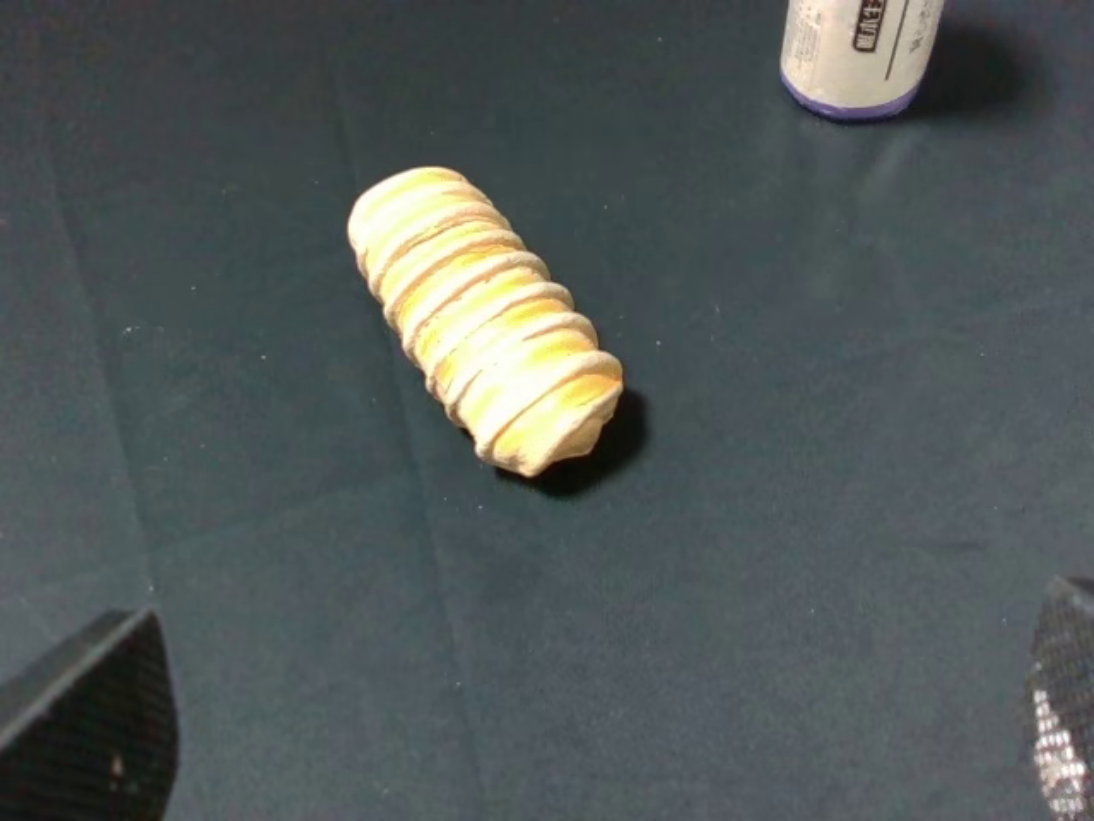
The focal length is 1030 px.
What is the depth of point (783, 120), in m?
0.461
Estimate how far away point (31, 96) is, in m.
0.487
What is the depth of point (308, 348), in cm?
41.0
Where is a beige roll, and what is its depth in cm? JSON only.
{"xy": [515, 366], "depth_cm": 35.9}
